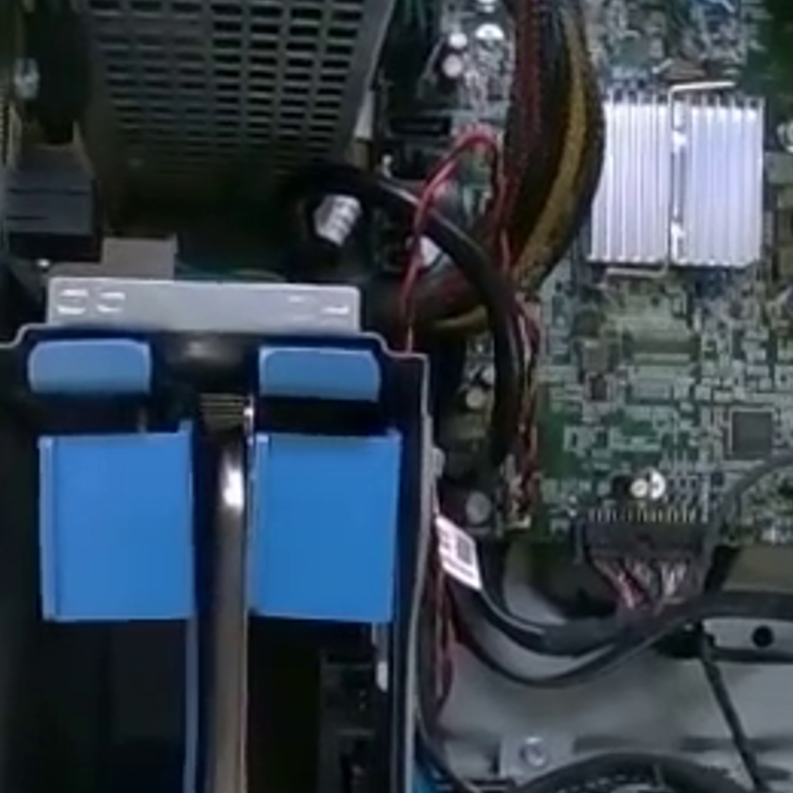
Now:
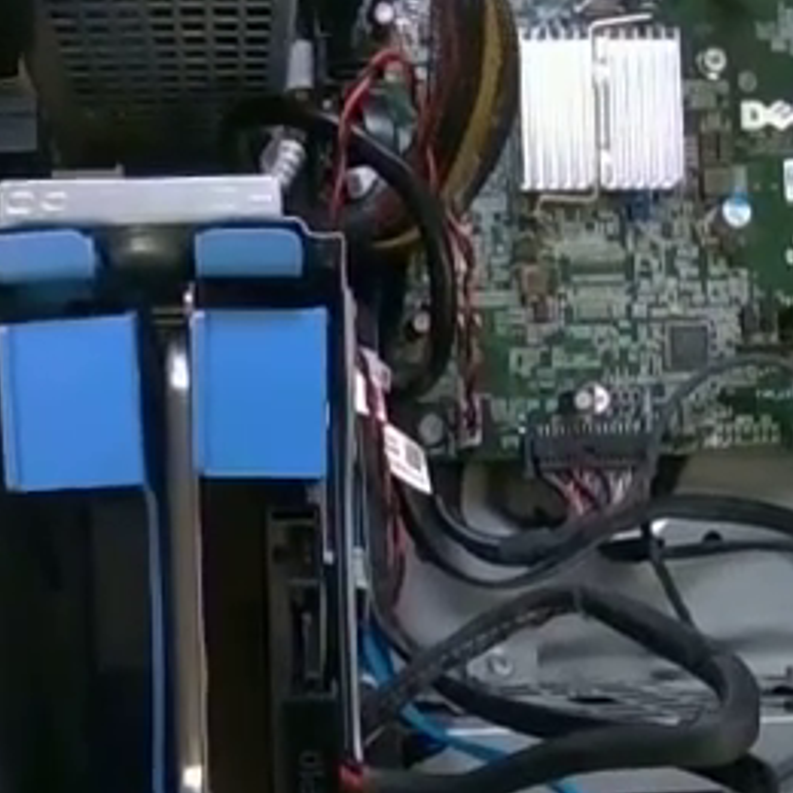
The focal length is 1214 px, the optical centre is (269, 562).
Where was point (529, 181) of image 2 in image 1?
[596, 251]
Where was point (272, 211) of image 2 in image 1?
[350, 327]
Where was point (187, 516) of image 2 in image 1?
[232, 645]
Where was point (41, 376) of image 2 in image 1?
[86, 498]
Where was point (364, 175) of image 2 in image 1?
[427, 247]
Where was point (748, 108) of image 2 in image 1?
out of view
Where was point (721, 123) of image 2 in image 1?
out of view
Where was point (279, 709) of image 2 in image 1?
out of view
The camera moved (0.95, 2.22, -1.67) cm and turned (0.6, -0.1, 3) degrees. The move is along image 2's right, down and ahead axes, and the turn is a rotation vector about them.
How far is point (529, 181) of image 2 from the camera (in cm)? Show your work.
Same point in image 1: (596, 251)
Lens distortion: small
With the camera's turn undone = (596, 251) rotated by (-0.6, 0.1, -3) degrees = (581, 248)
Disparity in y = 248 - 181 = 67 px
Pixels from centre = 248 - 562 = -314 px
Depth = (focal length * move down - pixels from centre * move ahead) / disparity = (1214 * 2.22 - (-314) * (-1.67)) / 67 = (2695.08 - 524.38) / 67 = 2170.7 / 67 = 32.4 cm
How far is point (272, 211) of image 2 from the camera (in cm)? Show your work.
Same point in image 1: (350, 327)
Lens distortion: small
With the camera's turn undone = (350, 327) rotated by (-0.6, 0.1, -3) degrees = (340, 336)
Disparity in y = 336 - 211 = 125 px
Pixels from centre = 336 - 562 = -226 px
Depth = (focal length * move down - pixels from centre * move ahead) / disparity = (1214 * 2.22 - (-226) * (-1.67)) / 125 = (2695.08 - 377.42) / 125 = 2317.66 / 125 = 18.5 cm
